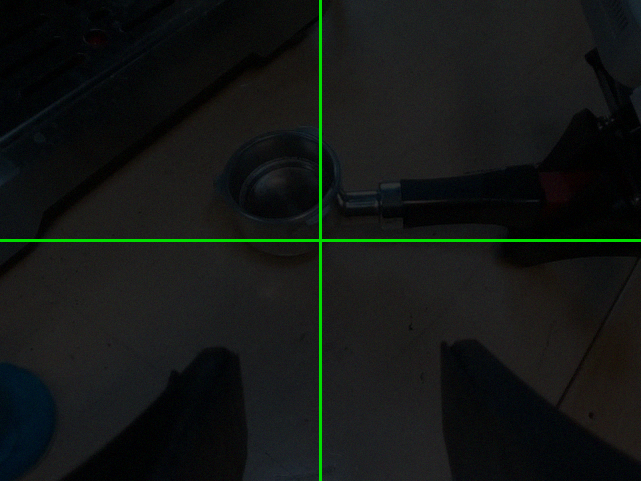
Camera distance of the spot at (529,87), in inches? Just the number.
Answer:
16.7
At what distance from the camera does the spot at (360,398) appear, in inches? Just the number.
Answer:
11.6
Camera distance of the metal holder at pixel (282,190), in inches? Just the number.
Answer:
12.4
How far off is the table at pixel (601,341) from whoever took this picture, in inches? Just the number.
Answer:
13.2
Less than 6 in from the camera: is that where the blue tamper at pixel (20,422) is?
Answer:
No.
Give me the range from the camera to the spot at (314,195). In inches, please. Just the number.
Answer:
12.3
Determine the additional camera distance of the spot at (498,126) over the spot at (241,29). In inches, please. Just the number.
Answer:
2.4
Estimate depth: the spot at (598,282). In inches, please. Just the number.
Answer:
13.9
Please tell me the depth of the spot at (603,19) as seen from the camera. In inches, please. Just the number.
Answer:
9.4
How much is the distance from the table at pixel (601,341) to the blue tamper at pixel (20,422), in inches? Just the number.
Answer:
11.3
